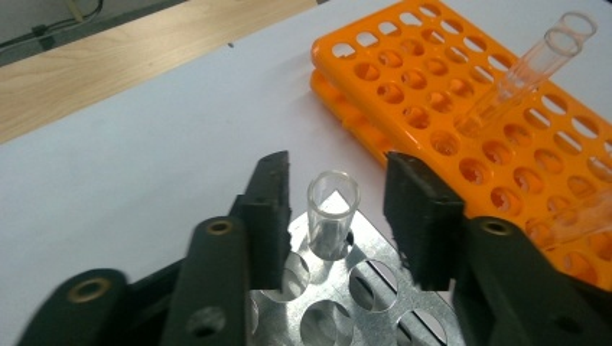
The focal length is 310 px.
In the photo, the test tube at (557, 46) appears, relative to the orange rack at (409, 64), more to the right.
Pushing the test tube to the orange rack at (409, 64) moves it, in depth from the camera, farther
